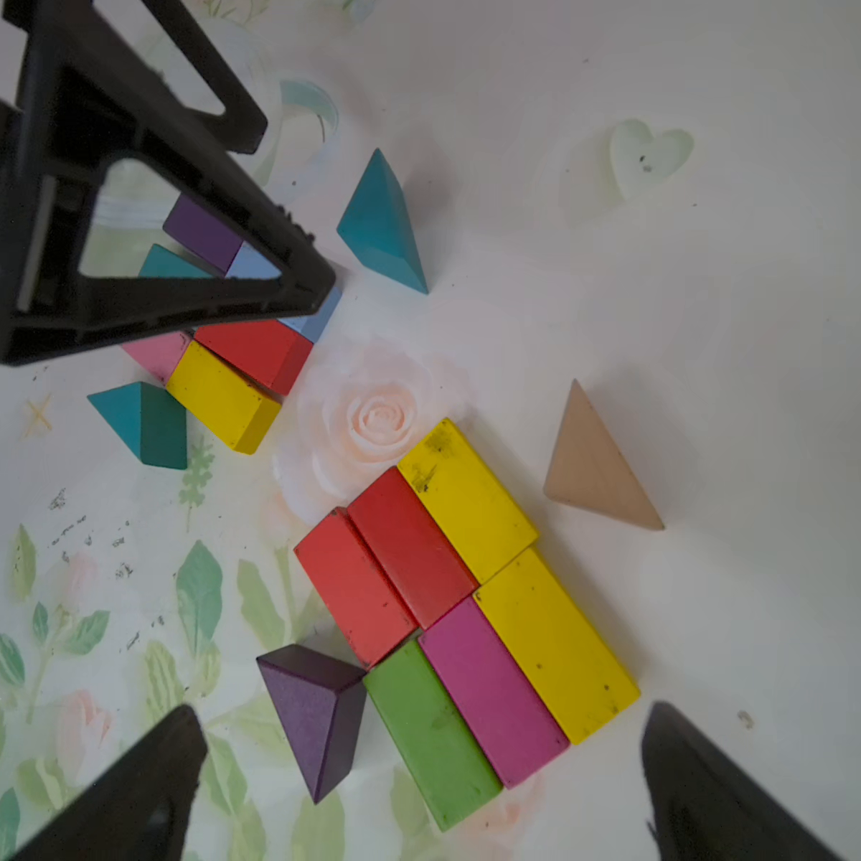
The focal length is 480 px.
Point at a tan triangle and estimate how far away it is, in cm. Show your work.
Position in the image: (593, 482)
Edge pixels: (547, 497), (620, 453)
Apparent size = √((620 - 547)² + (497 - 453)²) = 85 px
True size ≈ 3.0 cm
Depth = focal length × true size / apparent size = 480 × 3.0 / 85 = 16.9 cm
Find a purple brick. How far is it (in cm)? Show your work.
Position in the image: (516, 730)
Edge pixels: (460, 712), (521, 672)
Apparent size = √((521 - 460)² + (712 - 672)²) = 73 px
True size ≈ 2.8 cm
Depth = focal length × true size / apparent size = 480 × 2.8 / 73 = 18.4 cm
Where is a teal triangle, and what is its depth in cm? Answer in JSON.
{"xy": [372, 228], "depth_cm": 21.0}
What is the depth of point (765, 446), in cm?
18.0
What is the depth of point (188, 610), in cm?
25.5
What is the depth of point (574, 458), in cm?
17.6
